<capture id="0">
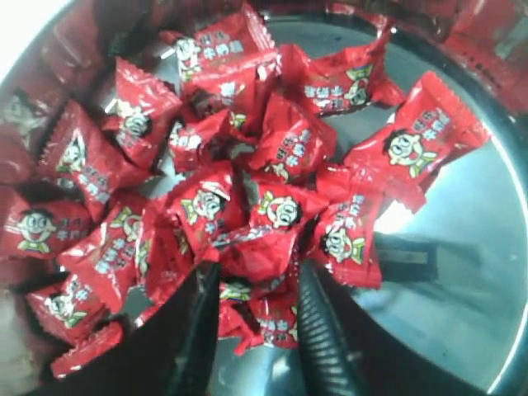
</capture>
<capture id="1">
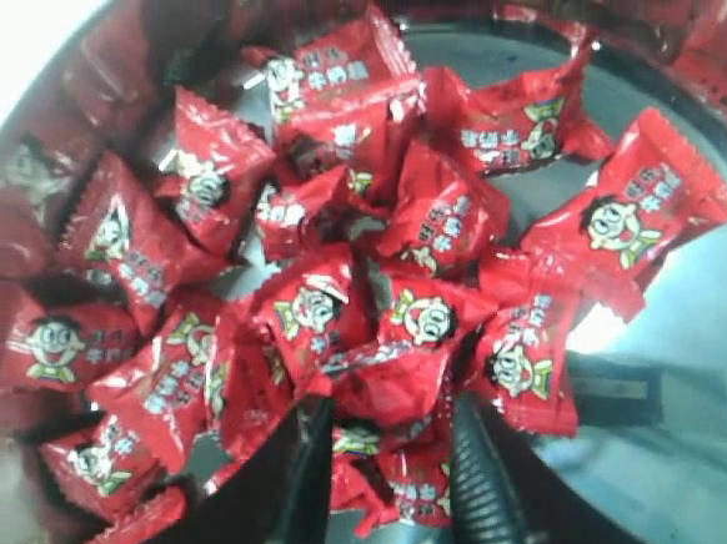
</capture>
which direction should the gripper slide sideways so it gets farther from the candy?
right
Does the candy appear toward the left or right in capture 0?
left
